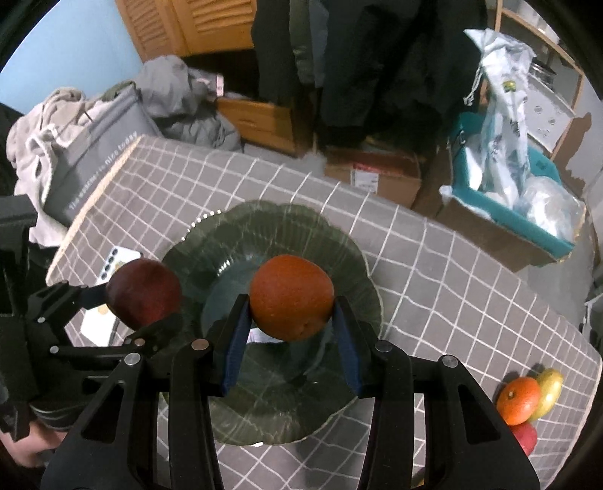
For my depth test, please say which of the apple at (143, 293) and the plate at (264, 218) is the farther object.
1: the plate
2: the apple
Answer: 1
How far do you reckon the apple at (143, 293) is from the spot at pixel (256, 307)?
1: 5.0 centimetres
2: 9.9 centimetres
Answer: 2
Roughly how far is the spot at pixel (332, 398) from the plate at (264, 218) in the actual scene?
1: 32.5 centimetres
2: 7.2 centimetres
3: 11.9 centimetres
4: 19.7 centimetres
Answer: 4
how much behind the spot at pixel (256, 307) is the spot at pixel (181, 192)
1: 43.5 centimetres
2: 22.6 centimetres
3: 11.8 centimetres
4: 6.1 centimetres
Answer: 2
